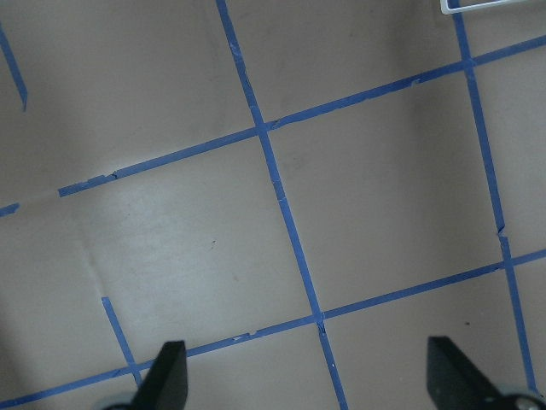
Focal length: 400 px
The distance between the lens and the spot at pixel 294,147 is 17.9 in.
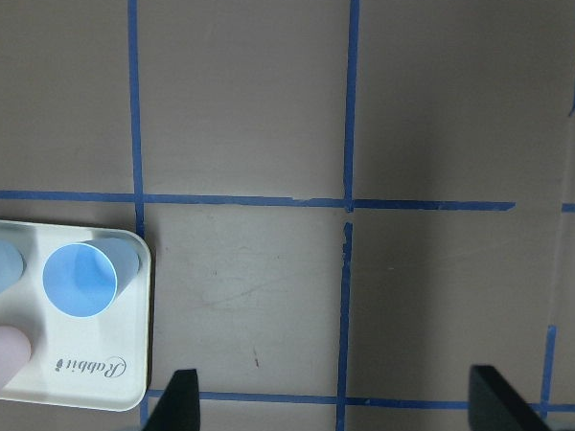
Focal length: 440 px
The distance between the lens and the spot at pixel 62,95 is 19.9 in.
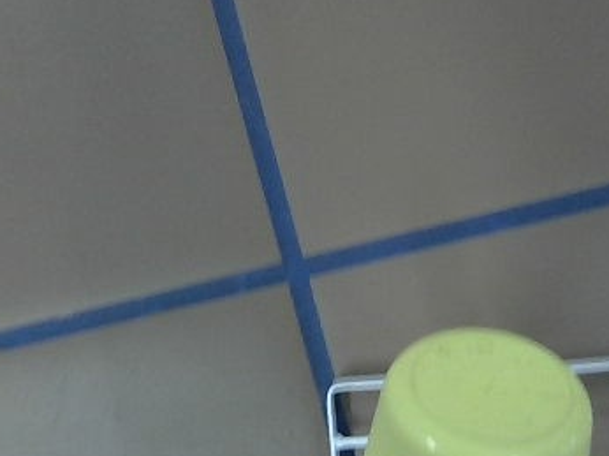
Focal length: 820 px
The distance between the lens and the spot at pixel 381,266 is 14.7 in.
